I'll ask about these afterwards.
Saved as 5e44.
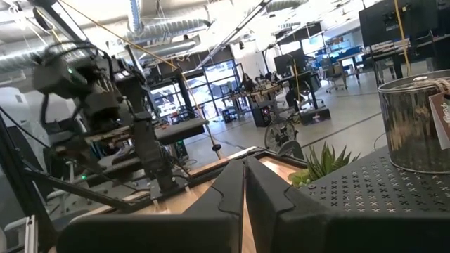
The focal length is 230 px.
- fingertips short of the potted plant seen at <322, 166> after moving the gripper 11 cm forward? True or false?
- true
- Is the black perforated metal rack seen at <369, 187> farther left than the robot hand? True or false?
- false
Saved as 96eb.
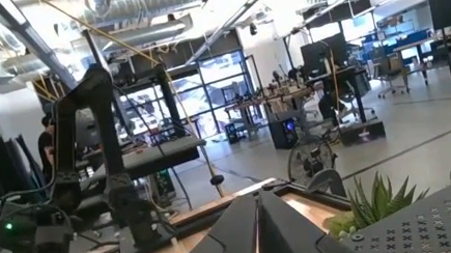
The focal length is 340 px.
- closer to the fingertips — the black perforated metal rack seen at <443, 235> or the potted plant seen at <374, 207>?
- the black perforated metal rack
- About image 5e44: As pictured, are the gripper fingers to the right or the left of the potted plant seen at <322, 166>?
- left
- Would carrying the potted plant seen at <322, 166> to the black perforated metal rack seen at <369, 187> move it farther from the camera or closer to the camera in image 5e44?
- closer
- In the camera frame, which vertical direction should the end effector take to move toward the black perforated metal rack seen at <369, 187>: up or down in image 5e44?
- down
